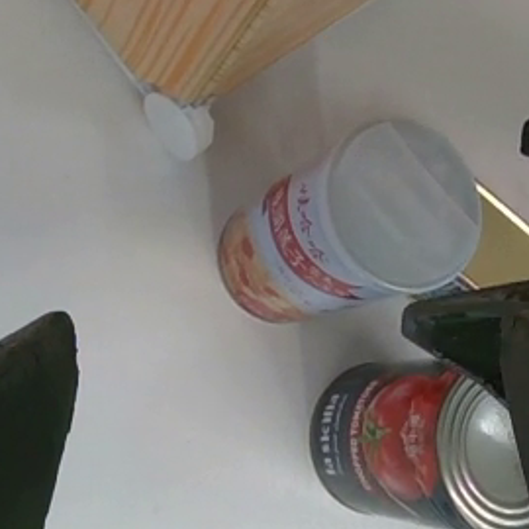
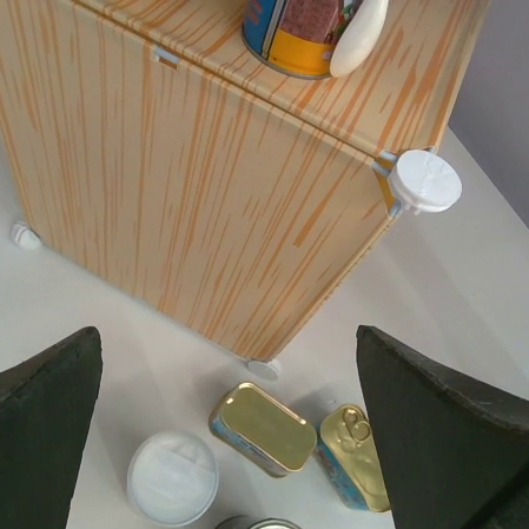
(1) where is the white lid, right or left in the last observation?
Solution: left
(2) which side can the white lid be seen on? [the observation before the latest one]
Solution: right
